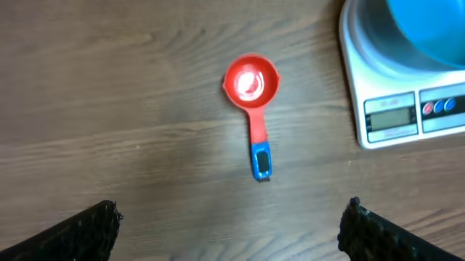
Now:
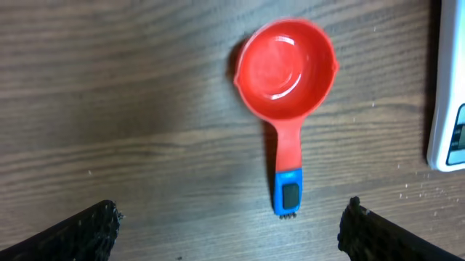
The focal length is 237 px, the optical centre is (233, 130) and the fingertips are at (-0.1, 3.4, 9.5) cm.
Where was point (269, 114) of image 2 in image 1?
[244, 105]
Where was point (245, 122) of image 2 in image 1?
[233, 115]
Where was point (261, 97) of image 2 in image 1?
[240, 98]
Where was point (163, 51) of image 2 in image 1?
[186, 76]
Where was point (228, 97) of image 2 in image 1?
[222, 100]
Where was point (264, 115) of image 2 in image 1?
[241, 106]
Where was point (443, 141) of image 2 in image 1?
[361, 126]
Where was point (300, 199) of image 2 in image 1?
[270, 164]
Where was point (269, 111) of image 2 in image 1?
[245, 104]
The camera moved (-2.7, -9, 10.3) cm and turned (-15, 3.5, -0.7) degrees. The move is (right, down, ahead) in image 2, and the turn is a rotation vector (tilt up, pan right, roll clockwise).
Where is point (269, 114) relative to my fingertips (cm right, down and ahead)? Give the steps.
Match in image 1: (244, 105)
Lens distortion: small
Without the rotation = (244, 105) rotated by (15, -3.5, 0.7) degrees = (230, 39)
Disparity in y = 39 - 114 = -75 px
Pixels from centre = 39 - 130 = -91 px
Depth = (focal length * move down - pixels from centre * move ahead) / disparity = (237 * (-9) - (-91) * 10.3) / (-75) = (-2133 - (-937.3)) / (-75) = -1195.7 / (-75) = 15.9 cm
Right of the camera = (x - centre x) * depth / focal length = (269 - 233) * 15.9 / 237 = 2.4 cm
Down from the camera = (y - centre y) * depth / focal length = (114 - 130) * 15.9 / 237 = -1.1 cm
From the fingertips = (right, down, depth) - fingertips = (2.4, -1.1, 15.9) - (-0.1, 3.4, 9.5) = (2.5, -4.5, 6.4) cm
Between the fingers? no
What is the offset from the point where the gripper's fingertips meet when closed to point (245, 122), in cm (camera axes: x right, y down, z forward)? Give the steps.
Match in image 1: (233, 115)
Lens distortion: small
Without the rotation = (233, 115) rotated by (15, -3.5, 0.7) degrees = (219, 50)
Disparity in y = 50 - 122 = -72 px
Pixels from centre = 50 - 130 = -80 px
Depth = (focal length * move down - pixels from centre * move ahead) / disparity = (237 * (-9) - (-80) * 10.3) / (-72) = (-2133 - (-824)) / (-72) = -1309 / (-72) = 18.2 cm
Right of the camera = (x - centre x) * depth / focal length = (245 - 233) * 18.2 / 237 = 0.9 cm
Down from the camera = (y - centre y) * depth / focal length = (122 - 130) * 18.2 / 237 = -0.6 cm
From the fingertips = (right, down, depth) - fingertips = (0.9, -0.6, 18.2) - (-0.1, 3.4, 9.5) = (1.0, -4.0, 8.7) cm
Between the fingers? no
